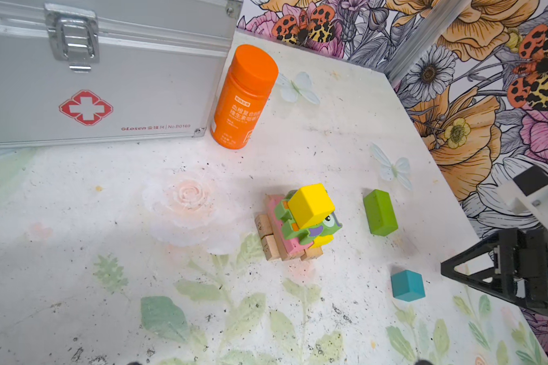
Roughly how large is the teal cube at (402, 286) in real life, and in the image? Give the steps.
Real span: about 4.0 cm
Opposite edges: (392, 288), (422, 283)
Apparent span = sqrt((422 - 392)^2 + (288 - 283)^2) = 30 px
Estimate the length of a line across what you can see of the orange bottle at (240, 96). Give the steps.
Real span: about 5.0 cm
Opposite edges: (222, 90), (264, 105)
Apparent span = sqrt((264 - 222)^2 + (105 - 90)^2) = 45 px
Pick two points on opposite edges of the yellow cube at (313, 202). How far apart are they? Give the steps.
Real span: about 4.0 cm
Opposite edges: (292, 215), (328, 195)
Apparent span = sqrt((328 - 292)^2 + (215 - 195)^2) = 41 px
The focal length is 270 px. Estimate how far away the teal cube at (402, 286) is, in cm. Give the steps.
Depth = focal length * real span / apparent span = 270 * 4.0 / 30 = 36.0 cm
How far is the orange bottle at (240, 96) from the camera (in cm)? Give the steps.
Depth = focal length * real span / apparent span = 270 * 5.0 / 45 = 30.0 cm
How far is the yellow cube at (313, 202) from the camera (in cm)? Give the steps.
Depth = focal length * real span / apparent span = 270 * 4.0 / 41 = 26.3 cm
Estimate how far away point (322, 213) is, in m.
0.27
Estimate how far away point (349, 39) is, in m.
0.65
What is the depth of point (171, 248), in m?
0.28
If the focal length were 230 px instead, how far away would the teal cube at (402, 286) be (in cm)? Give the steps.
Depth = focal length * real span / apparent span = 230 * 4.0 / 30 = 30.7 cm
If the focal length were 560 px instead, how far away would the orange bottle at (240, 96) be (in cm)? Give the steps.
Depth = focal length * real span / apparent span = 560 * 5.0 / 45 = 62.2 cm
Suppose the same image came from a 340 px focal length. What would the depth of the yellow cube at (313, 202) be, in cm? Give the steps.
Depth = focal length * real span / apparent span = 340 * 4.0 / 41 = 33.2 cm
